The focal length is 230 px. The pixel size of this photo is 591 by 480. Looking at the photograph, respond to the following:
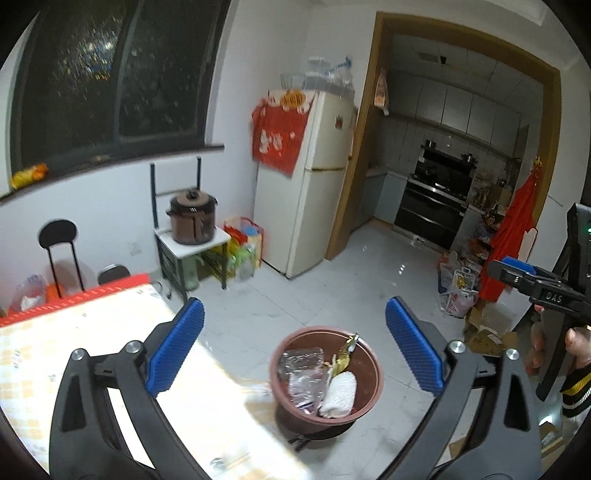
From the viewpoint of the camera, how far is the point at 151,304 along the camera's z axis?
17.68 inches

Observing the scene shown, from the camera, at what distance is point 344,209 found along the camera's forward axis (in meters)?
1.877

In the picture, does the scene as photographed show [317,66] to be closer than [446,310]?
Yes

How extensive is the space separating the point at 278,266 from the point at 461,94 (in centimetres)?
322.1

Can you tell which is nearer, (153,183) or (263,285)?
(153,183)

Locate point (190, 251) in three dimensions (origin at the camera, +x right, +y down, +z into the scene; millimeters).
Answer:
(-586, 79, 1169)

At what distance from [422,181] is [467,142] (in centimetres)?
100.3

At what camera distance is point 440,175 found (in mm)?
2759

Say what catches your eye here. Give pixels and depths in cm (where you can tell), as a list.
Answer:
- white foam wrap [338,395]: 35.4 cm
- checked table [92,343]
- brown bin [373,384]: 42.3 cm

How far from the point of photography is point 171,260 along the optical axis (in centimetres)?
128.2

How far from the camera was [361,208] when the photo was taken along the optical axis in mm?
2654

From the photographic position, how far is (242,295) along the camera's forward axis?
154.8cm

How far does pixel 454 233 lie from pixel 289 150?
2515 mm

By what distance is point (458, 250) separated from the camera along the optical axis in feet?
7.684

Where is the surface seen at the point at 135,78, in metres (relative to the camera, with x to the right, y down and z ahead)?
(-0.960, -0.949, 0.842)

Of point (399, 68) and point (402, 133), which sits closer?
point (399, 68)

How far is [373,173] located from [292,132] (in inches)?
55.51

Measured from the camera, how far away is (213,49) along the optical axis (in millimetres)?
1112
